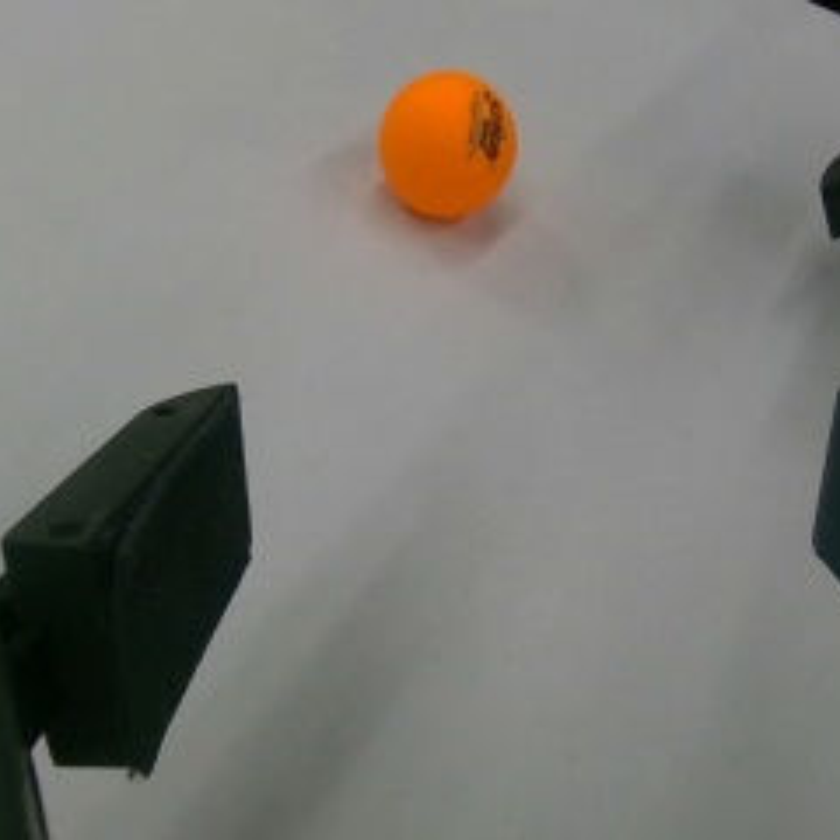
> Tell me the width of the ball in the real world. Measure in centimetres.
3.8 cm
